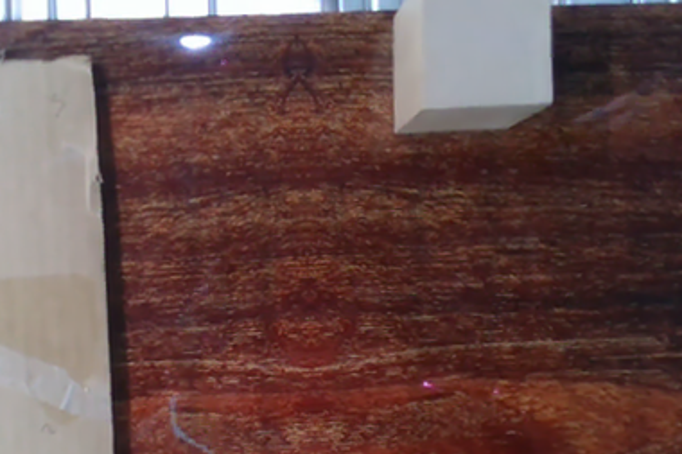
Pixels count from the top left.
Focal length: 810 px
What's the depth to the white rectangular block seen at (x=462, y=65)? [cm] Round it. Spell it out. thirty-six centimetres
